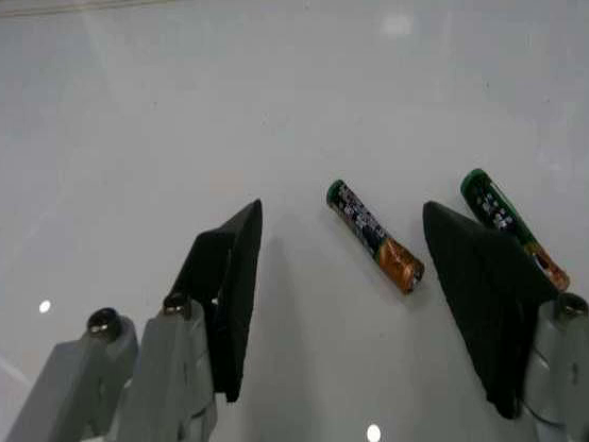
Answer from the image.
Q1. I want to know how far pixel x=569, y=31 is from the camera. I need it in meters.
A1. 0.170m

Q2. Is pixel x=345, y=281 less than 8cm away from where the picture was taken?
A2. no

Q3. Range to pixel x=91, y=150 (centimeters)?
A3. 18.7cm

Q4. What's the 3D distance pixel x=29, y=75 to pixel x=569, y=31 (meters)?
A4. 0.336m

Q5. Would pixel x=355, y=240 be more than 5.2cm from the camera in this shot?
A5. yes

